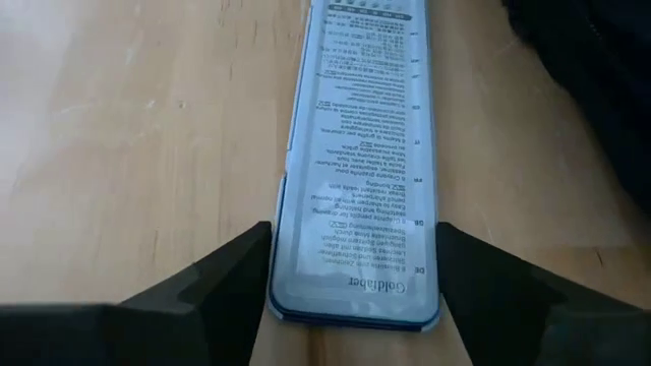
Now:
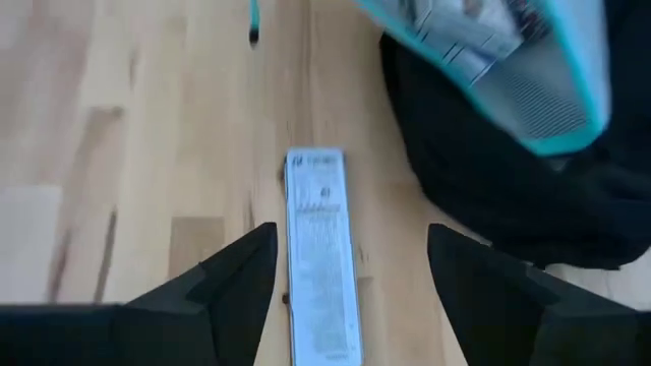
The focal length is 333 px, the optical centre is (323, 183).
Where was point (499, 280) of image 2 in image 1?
on the gripper
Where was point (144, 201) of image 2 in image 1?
out of view
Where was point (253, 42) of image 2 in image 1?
out of view
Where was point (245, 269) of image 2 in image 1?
on the gripper
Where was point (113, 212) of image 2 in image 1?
out of view
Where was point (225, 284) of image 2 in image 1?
on the gripper
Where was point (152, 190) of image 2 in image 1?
out of view
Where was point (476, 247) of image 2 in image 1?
on the gripper
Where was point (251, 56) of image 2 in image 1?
out of view
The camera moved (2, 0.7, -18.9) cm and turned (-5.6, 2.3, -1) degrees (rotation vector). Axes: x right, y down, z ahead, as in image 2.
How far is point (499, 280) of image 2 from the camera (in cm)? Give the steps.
Match in image 1: it moves with the camera, so can't triangulate
Depth ≈ 7.1 cm
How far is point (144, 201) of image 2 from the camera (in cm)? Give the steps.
Match in image 1: out of view, so can't triangulate
Depth ≈ 27.8 cm
